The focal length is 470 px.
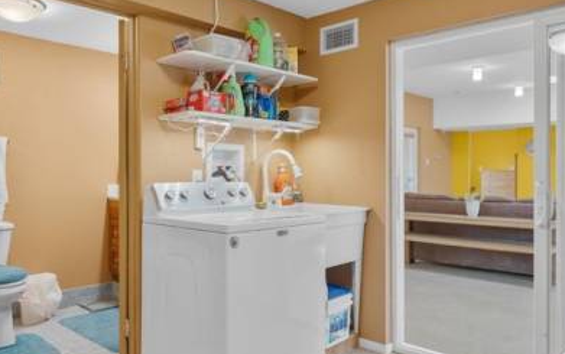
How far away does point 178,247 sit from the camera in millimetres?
2322

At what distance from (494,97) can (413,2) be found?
5391 mm

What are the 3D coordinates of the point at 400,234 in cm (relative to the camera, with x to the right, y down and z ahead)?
(78, 38, 309)

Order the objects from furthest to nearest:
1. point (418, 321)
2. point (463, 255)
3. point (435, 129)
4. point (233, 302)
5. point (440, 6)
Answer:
point (435, 129) → point (463, 255) → point (418, 321) → point (440, 6) → point (233, 302)

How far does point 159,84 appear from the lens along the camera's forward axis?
2.68 meters

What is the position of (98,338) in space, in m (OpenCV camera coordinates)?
(-1.27, 1.12, 3.18)

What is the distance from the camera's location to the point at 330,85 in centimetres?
331

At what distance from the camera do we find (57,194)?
3.91m

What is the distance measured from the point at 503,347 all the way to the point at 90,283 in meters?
3.30

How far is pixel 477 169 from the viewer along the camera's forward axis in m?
8.99

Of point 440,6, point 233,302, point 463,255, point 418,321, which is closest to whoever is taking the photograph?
point 233,302

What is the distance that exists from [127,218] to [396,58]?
196cm

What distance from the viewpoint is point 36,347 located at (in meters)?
2.98

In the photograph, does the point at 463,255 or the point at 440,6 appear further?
the point at 463,255

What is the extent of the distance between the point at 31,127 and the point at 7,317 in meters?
1.55

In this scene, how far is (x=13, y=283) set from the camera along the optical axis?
114 inches

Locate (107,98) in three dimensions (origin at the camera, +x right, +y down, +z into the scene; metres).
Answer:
(-1.60, -0.71, 4.22)

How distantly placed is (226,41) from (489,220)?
4.12 meters

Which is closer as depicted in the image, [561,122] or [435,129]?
[561,122]

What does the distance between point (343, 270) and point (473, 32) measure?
169cm

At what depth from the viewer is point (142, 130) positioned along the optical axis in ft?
8.45

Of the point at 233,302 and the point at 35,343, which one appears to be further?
the point at 35,343

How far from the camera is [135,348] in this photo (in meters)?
2.62
